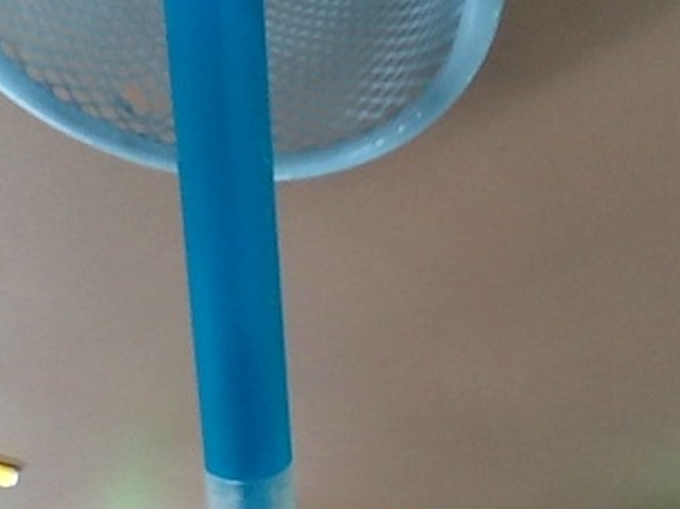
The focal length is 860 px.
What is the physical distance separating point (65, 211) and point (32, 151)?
0.037 metres

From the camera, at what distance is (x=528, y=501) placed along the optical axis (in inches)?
23.47

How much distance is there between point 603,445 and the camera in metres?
0.500

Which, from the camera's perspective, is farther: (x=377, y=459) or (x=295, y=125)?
(x=377, y=459)

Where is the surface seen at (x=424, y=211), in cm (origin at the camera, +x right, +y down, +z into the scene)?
(3.2, -1.6, 32.8)

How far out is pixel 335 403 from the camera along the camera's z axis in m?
0.487

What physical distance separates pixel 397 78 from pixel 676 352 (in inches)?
11.67

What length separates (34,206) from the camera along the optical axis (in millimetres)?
352

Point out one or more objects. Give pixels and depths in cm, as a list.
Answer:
- pale blue cup (366, 1): 17.0 cm
- blue marker (224, 266): 12.8 cm

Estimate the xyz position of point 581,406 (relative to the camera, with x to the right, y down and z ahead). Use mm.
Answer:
(129, 81, 456)

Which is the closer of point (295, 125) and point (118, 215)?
point (295, 125)

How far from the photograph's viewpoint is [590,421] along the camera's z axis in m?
0.472

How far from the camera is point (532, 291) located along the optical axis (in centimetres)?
36.6

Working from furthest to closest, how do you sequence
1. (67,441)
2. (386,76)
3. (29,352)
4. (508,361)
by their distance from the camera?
(67,441) → (29,352) → (508,361) → (386,76)

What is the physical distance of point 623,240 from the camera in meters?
0.330

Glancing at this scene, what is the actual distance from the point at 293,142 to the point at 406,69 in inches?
1.00

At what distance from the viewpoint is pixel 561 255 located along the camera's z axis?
13.50 inches

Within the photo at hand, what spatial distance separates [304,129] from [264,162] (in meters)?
0.036
